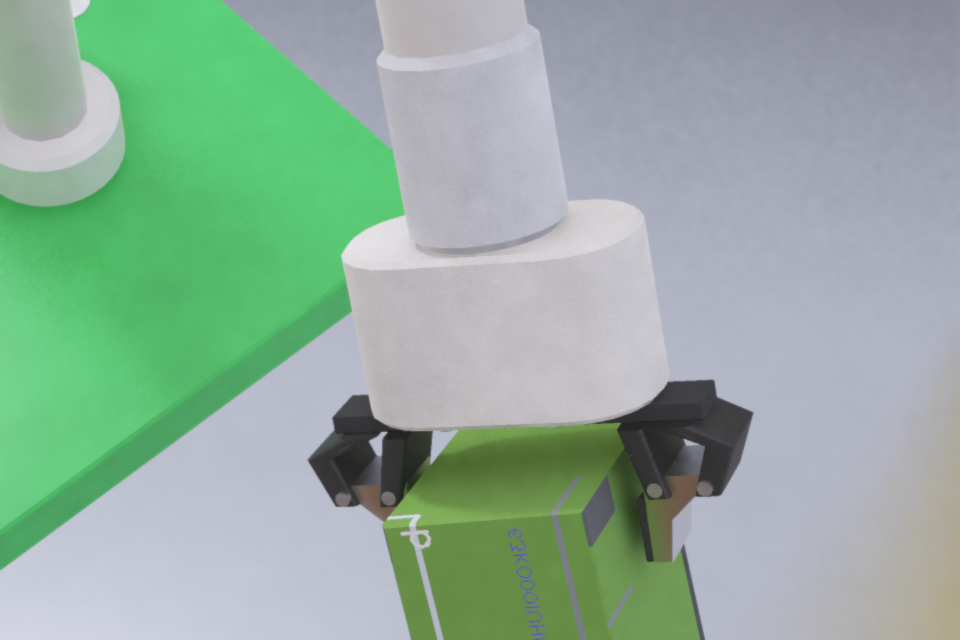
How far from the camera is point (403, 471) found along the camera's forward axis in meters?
0.836

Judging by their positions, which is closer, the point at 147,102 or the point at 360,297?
the point at 360,297

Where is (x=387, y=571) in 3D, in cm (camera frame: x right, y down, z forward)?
(-7.5, 20.3, 227.5)

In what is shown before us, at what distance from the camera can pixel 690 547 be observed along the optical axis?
2.290m

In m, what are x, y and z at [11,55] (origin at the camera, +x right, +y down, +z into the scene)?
(-0.211, -0.119, 1.267)

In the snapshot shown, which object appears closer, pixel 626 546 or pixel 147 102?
pixel 626 546

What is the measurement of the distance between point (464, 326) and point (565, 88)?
1.778 m

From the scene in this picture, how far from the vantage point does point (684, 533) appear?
83.2cm

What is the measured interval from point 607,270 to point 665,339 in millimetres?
1623

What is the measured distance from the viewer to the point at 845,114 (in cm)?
254.7

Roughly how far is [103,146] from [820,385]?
116.5 cm

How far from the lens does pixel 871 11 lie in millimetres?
2617

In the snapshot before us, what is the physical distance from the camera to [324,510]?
230.7 cm

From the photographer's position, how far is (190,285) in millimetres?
1314

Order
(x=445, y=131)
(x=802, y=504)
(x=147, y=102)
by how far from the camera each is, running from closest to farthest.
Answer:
(x=445, y=131)
(x=147, y=102)
(x=802, y=504)

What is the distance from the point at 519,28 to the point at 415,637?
182 millimetres

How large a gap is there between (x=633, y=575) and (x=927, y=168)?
1.736 metres

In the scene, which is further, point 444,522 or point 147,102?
point 147,102

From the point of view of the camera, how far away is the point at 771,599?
2263mm

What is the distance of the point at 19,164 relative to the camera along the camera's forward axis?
4.305 feet

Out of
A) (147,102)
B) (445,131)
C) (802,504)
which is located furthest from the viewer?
(802,504)

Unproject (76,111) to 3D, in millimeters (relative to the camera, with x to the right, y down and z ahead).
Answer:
(-189, -97, 1314)

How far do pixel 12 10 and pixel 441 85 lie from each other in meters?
0.509
